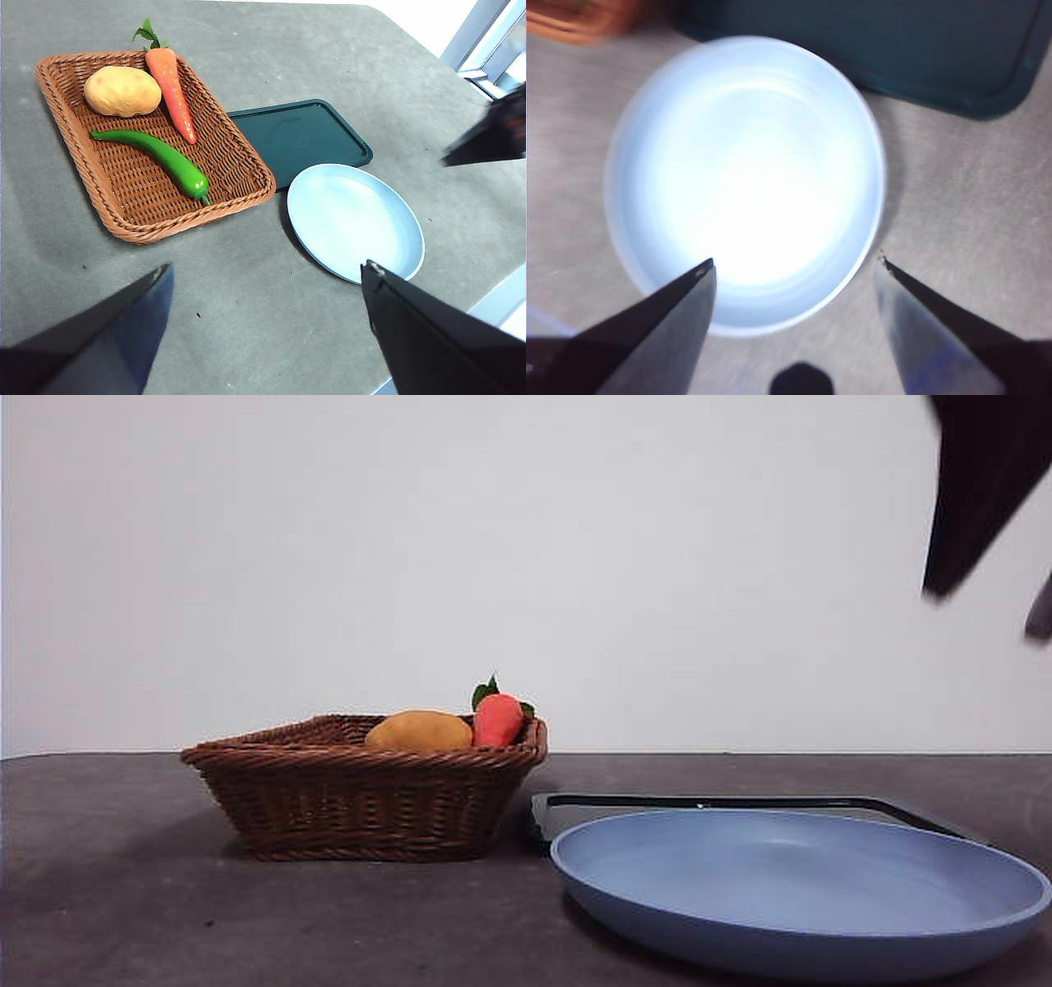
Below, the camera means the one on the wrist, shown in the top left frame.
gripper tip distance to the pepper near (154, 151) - 35.5 centimeters
